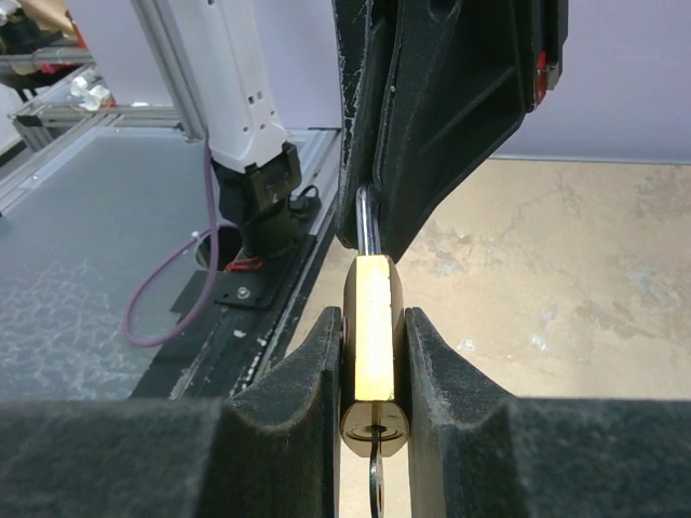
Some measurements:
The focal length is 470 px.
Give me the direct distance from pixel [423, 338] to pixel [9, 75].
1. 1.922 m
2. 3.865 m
1.
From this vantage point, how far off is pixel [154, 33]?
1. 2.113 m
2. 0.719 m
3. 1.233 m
2.
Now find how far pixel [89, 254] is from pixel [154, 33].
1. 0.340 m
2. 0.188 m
1.
